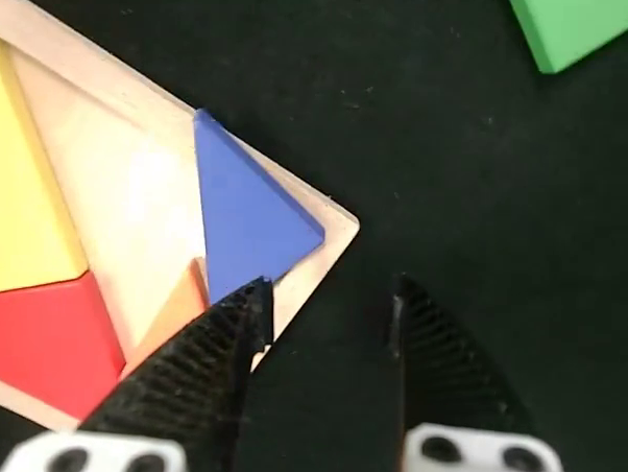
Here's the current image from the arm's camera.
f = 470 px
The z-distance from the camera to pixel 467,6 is 13.2 cm.
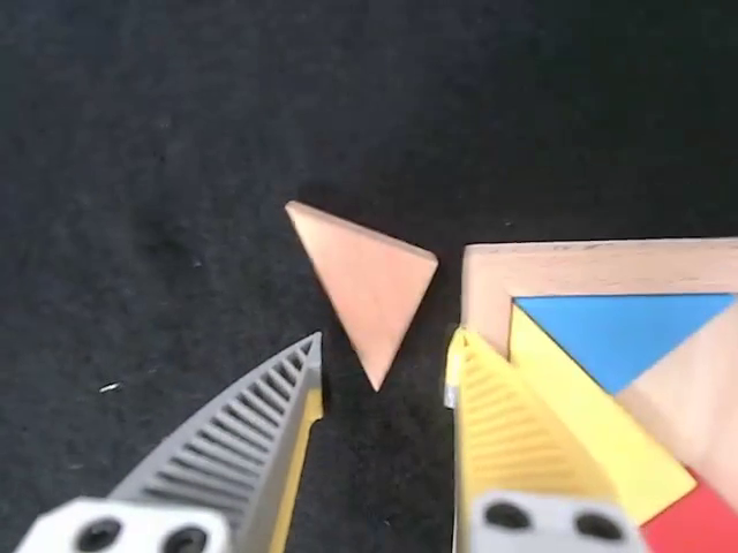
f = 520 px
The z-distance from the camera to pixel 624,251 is 11.9 cm.
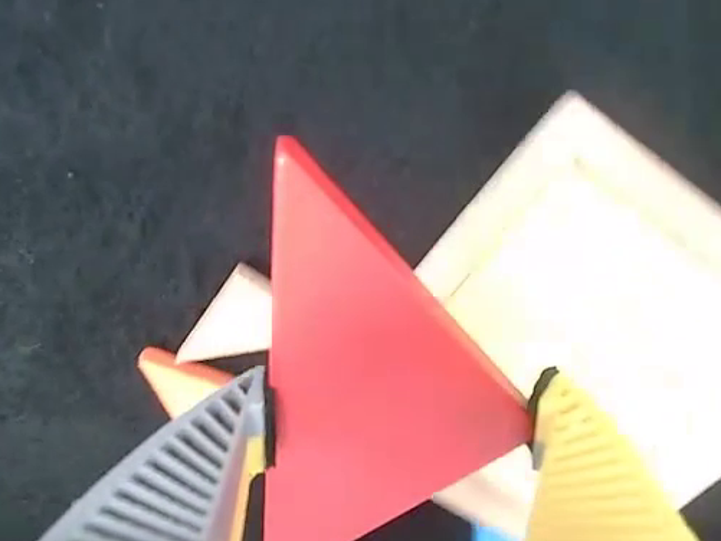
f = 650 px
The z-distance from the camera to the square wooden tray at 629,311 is 19.1 cm.
